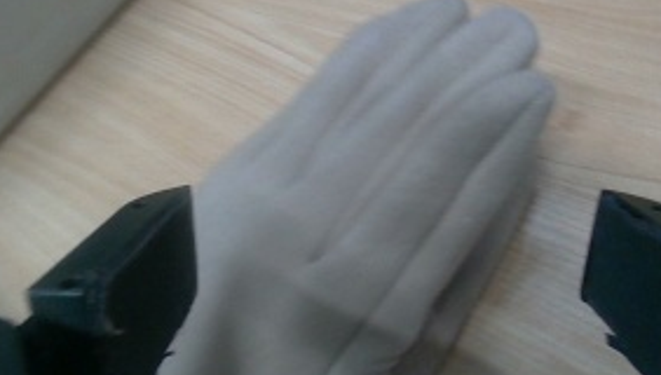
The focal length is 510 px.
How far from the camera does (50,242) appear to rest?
8.01 inches

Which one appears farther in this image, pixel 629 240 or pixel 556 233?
pixel 556 233

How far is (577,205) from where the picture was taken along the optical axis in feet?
0.49

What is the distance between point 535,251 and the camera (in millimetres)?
145

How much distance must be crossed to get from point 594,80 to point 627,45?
1.9 centimetres

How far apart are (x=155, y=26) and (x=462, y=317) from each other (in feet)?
0.68

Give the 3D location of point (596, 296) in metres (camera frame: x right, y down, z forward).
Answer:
(0.049, 0.020, 0.091)

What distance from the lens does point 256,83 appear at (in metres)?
0.22

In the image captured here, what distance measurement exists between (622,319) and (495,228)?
0.205 ft

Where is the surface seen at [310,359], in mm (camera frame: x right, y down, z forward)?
(-5, 40, 116)

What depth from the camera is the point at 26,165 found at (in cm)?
23.3

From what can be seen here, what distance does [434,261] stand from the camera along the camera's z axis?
0.13 m

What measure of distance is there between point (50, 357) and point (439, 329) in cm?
9.8

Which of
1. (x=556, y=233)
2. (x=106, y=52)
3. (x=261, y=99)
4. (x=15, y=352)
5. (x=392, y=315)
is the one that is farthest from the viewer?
(x=106, y=52)

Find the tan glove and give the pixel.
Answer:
(394,183)

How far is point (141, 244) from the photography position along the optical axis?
0.08 meters

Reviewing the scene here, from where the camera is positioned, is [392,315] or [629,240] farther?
[392,315]

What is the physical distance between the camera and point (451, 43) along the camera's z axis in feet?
0.51
